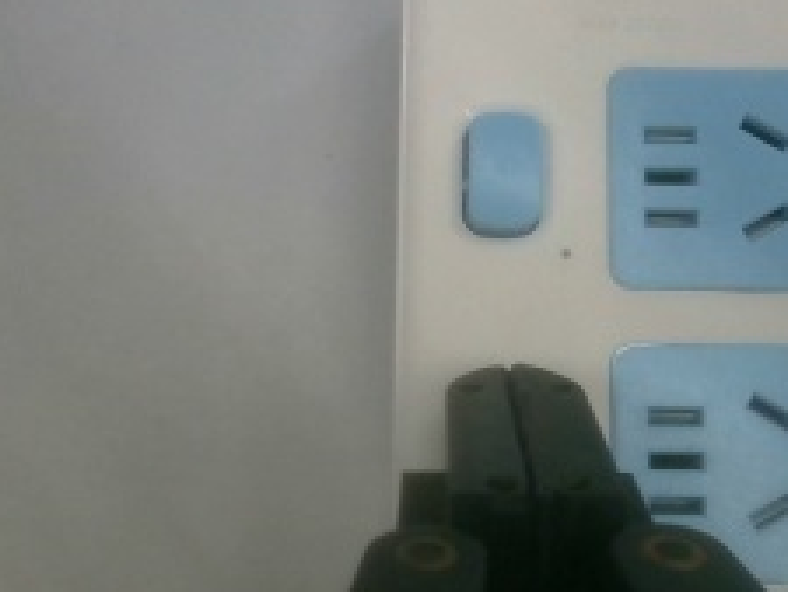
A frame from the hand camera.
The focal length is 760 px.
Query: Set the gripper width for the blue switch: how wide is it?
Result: roughly 1.2 centimeters
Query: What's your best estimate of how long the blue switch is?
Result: Looks like 1.9 centimeters.
